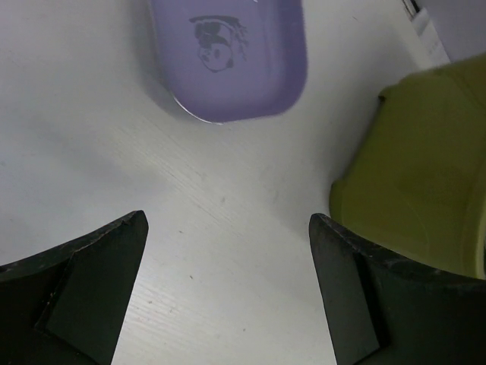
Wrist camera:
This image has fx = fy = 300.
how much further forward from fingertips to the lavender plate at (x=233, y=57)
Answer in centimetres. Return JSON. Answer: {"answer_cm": 19.1}
